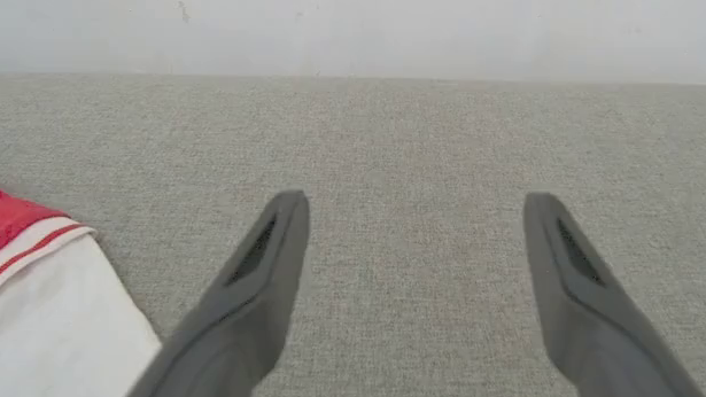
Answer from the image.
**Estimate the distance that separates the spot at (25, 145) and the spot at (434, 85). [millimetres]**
Around 259 mm

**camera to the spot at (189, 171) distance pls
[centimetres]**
Around 31.1 cm

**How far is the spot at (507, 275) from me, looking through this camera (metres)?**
Around 0.252 m

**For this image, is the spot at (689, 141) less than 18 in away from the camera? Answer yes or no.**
Yes

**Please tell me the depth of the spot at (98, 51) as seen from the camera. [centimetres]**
Around 56.4 cm

